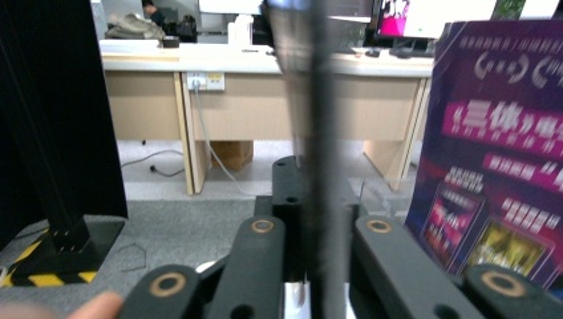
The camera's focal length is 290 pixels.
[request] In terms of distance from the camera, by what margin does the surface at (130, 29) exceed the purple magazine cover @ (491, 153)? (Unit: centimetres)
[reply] Along the viewing axis, the surface at (130, 29) lies beyond the purple magazine cover @ (491, 153) by 124.8 centimetres.
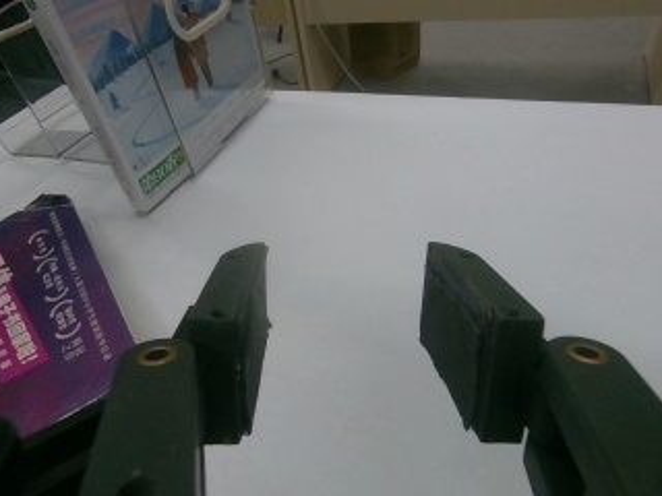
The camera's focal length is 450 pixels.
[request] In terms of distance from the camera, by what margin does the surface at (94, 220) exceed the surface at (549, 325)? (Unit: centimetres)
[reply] Along the viewing axis, the surface at (94, 220) lies beyond the surface at (549, 325) by 11.2 centimetres.
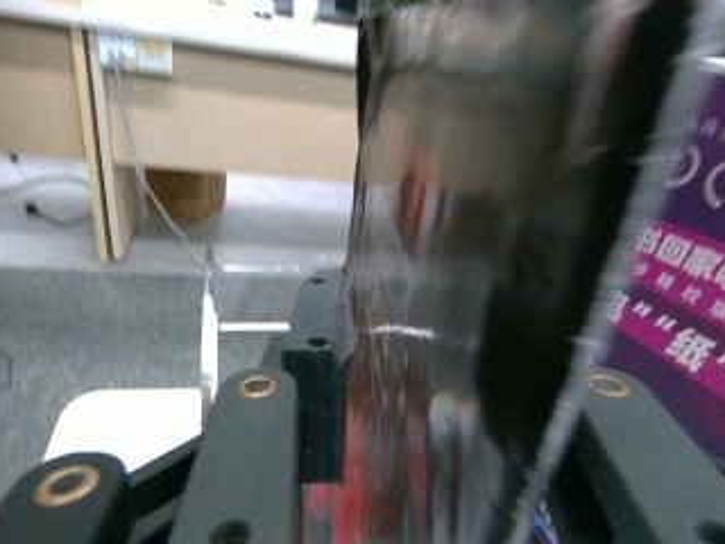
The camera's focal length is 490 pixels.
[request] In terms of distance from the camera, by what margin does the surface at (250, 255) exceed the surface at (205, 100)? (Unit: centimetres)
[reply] Along the viewing axis, the surface at (250, 255) lies beyond the surface at (205, 100) by 41.1 centimetres.
